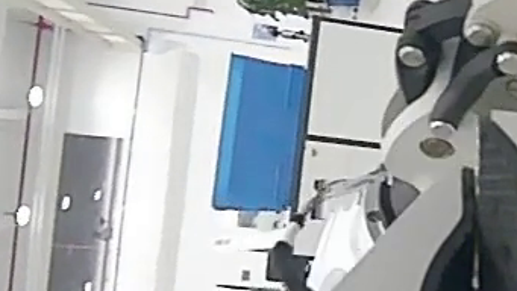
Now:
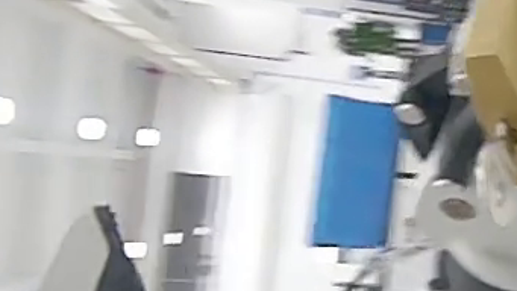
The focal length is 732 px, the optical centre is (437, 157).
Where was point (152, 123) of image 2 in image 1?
[39, 81]
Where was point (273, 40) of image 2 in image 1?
out of view
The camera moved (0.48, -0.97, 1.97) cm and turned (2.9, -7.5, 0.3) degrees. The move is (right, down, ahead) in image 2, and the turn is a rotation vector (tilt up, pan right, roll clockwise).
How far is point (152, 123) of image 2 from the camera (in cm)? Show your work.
In image 1: (39, 81)
Lens distortion: too large to triangulate
Estimated depth ≈ 723.8 cm
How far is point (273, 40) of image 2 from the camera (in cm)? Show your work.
In image 1: out of view, so can't triangulate
Estimated depth ≈ 701.1 cm
